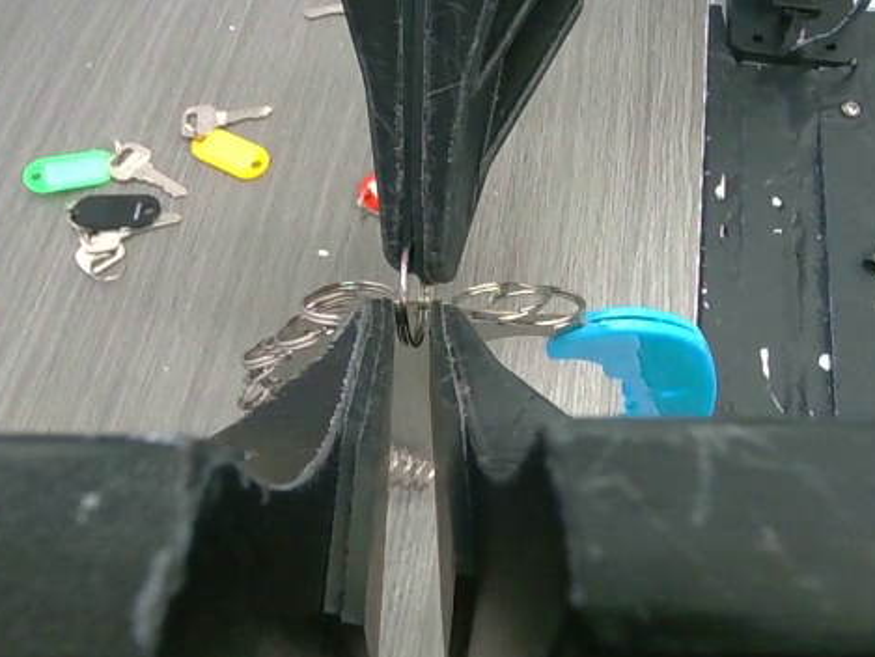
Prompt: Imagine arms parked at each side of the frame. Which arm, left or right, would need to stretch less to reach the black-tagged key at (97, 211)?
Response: left

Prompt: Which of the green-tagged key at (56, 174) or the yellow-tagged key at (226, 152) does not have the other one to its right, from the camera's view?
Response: the yellow-tagged key

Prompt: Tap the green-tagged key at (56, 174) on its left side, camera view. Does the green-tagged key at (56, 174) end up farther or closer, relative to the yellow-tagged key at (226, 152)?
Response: closer

